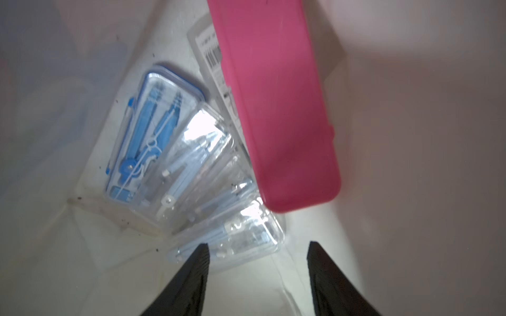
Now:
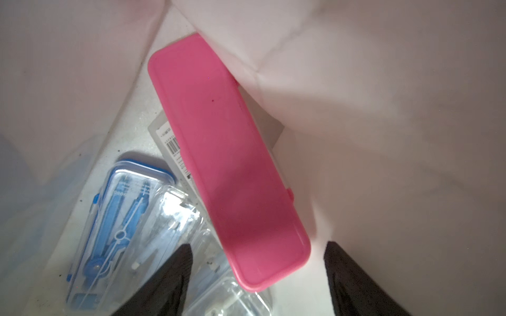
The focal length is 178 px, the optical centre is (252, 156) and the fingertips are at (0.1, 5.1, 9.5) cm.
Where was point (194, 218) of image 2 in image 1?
[225, 141]
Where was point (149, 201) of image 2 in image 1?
[180, 115]
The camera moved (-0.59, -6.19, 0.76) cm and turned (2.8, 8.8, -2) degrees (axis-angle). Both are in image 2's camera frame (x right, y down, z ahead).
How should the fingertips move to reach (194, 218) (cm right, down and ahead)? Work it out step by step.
Match in image 1: (225, 141)
Lens distortion: small
Corrected for the turn = (225, 141) rotated by (-2.8, -8.8, 2) degrees = (197, 148)
Shift in y = 148 - 218 = -70 px
Pixels from centre = 148 - 156 = -8 px
Depth = (focal length * move down - pixels from centre * move ahead) / shift = (178 * (-6.19) - (-8) * 0.76) / (-70) = (-1101.82 - (-6.08)) / (-70) = -1095.74 / (-70) = 15.7 cm
Right of the camera ~ -5.1 cm
Down from the camera ~ 5.1 cm
From the fingertips = (right, down, depth) - fingertips = (-5.1, 5.1, 15.7) - (0.1, 5.1, 9.5) = (-5.2, 0.0, 6.2) cm
Between the fingers? no
